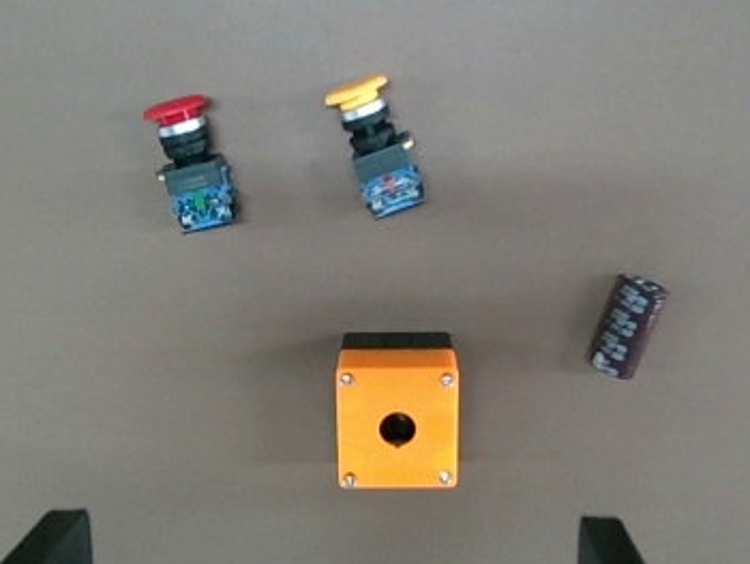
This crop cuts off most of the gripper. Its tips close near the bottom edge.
### what correction lines the end effector up with the red-capped button at (185,108)? horizontal and vertical
Correction is 4.3 inches to the left and 3.8 inches up.

### How far away from the fingertips is the orange box at (395,376)?
Roughly 12.6 inches.

### How far in front of the end effector tip, along its axis, is the red-capped button at (185,108)?
That'd be 12.9 inches.

